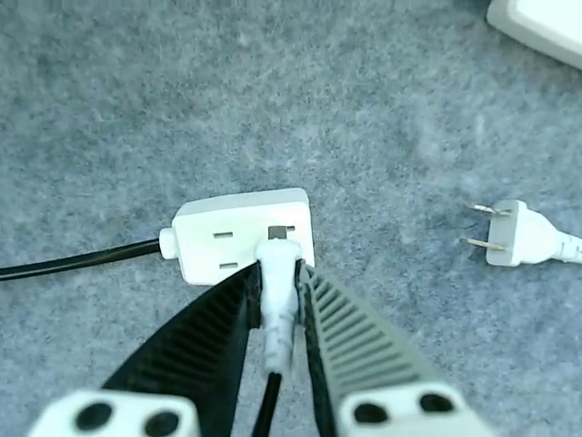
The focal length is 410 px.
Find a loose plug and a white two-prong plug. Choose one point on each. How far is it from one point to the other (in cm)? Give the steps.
Loose plug: pixel (514, 234), depth ≈ 14.4 cm
White two-prong plug: pixel (277, 282), depth ≈ 12.7 cm
Difference across the image ≈ 8.3 cm
Depth difference = 14.4 - 12.7 = 1.7 cm
Total distance = √(difference across the image² + depth difference²) = √(8.3² + 1.7²) = 8.5 cm
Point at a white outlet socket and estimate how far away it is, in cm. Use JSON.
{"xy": [241, 238], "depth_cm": 13.9}
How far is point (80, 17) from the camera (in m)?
0.133
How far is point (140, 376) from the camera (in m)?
0.083
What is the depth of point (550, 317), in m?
0.171
